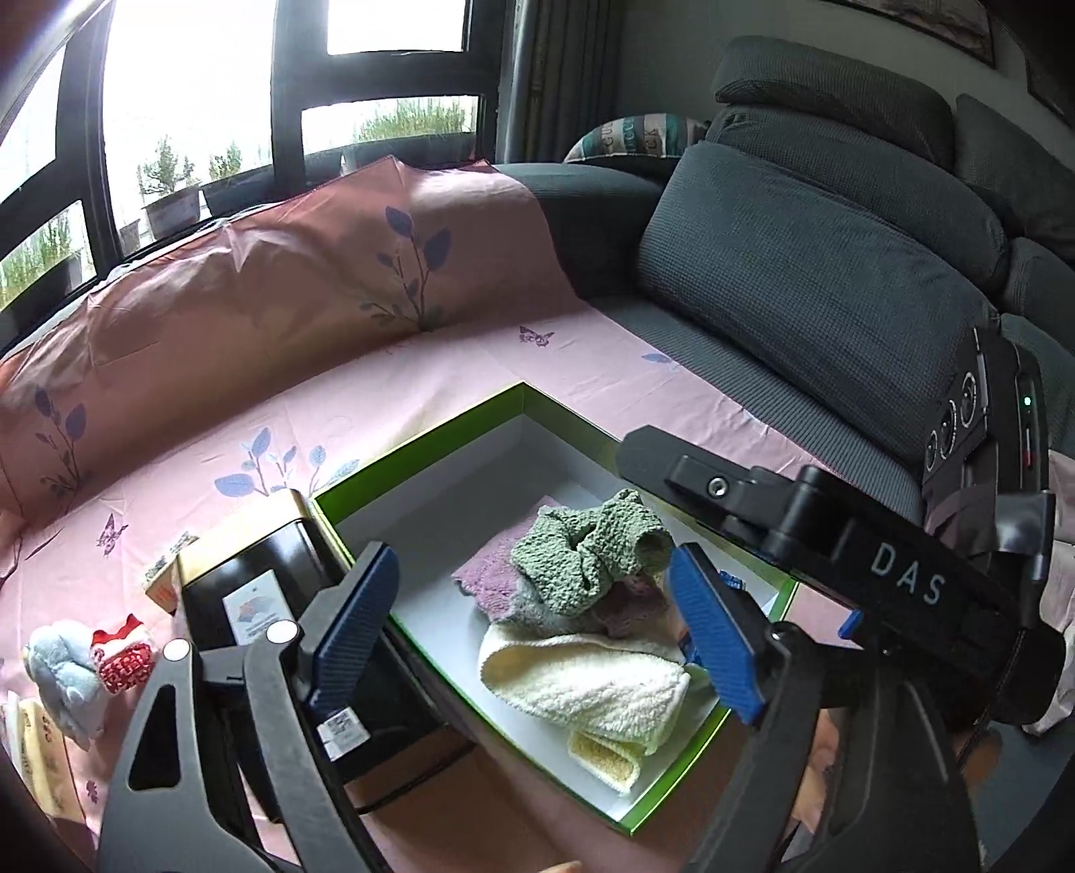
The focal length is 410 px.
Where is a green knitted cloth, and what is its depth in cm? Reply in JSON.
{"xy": [572, 553], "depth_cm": 21.3}
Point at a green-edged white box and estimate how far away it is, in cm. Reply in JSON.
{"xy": [468, 477], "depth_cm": 35.3}
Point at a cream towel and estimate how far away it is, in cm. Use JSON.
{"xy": [617, 692], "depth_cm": 17.1}
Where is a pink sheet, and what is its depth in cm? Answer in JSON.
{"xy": [274, 277], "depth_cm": 41.6}
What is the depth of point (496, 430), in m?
0.35
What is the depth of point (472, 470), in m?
0.35
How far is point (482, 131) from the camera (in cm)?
107.3
